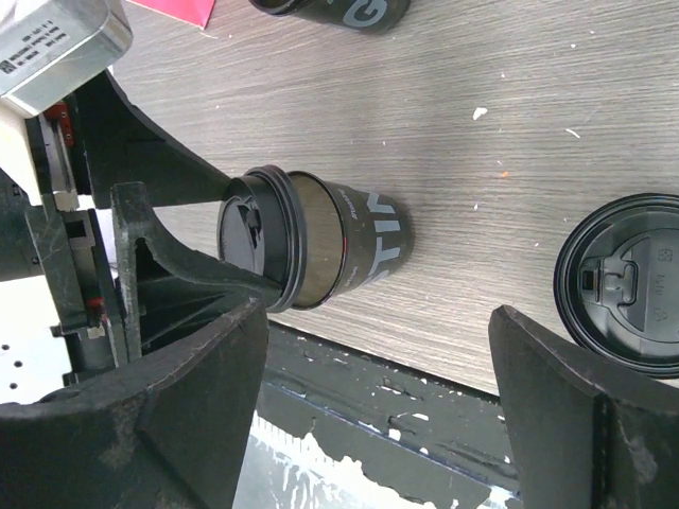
Question: how much further does the gripper need to advance to be level with the cup at 318,233
Answer: Approx. 0.096 m

Question: How far are you from the black lid at 659,269? Measure from the fingertips.
Answer: Approx. 0.165 m

Question: How far left/right must the TCP travel to sit in line with the cup at 318,233?
Answer: Left: 0.035 m

